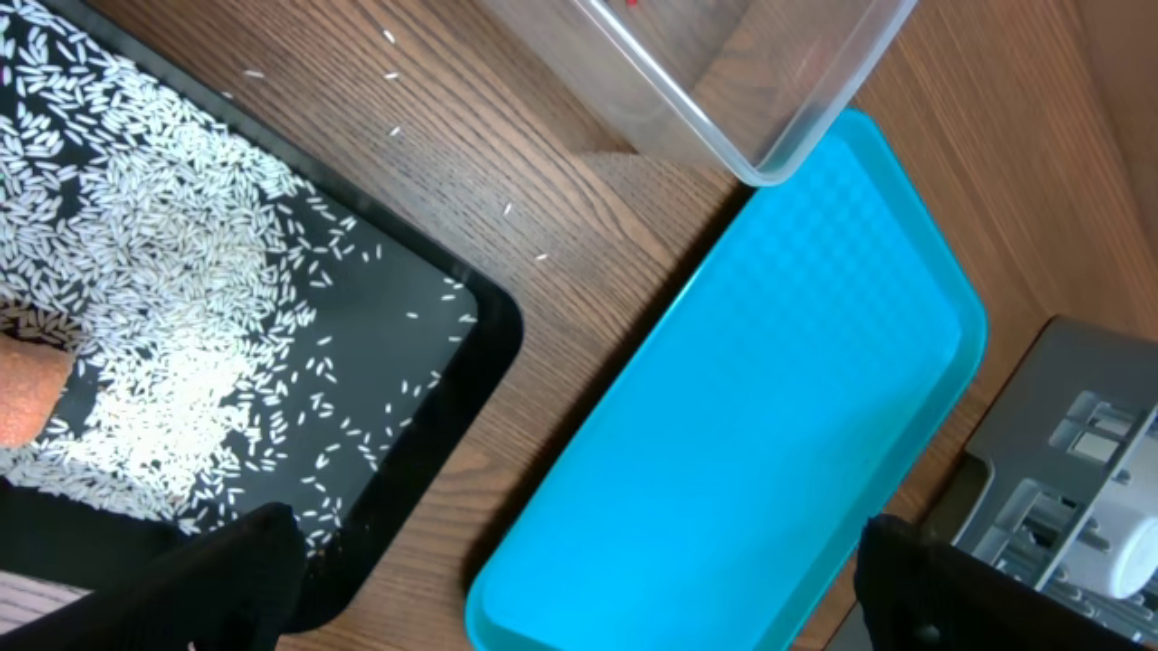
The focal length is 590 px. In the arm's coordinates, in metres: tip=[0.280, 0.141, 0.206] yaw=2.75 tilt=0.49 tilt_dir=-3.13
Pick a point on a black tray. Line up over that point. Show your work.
Black tray: at (78, 545)
Where the gripper would land: (379, 287)
Error right in the image ≈ -0.127 m
Error up in the image ≈ -0.093 m
Image right, in the arm's axes = (cos(yaw), sin(yaw)) = (cos(2.75), sin(2.75)) = (-0.924, 0.382)
Image up, in the arm's axes = (-sin(yaw), cos(yaw)) = (-0.382, -0.924)
Move = error right × image right + error up × image up = -0.127 × (-0.924, 0.382) + (-0.093) × (-0.382, -0.924) = (0.153, 0.037) m
Target = tip + move = (0.280, 0.141) + (0.153, 0.037) = (0.433, 0.178) m
Distance to move = √(0.153² + 0.037²) = 0.157 m
Lined up before the move (within 0.02 m)? 0.157 ≥ 0.02, so no
